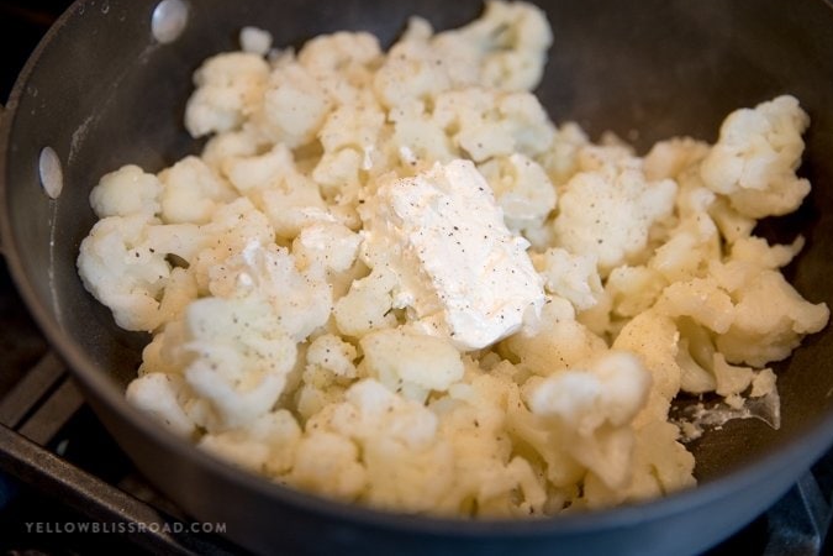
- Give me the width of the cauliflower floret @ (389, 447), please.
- 0.040 m.
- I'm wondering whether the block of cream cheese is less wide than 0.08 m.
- Yep.
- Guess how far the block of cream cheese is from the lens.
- 0.436 m.
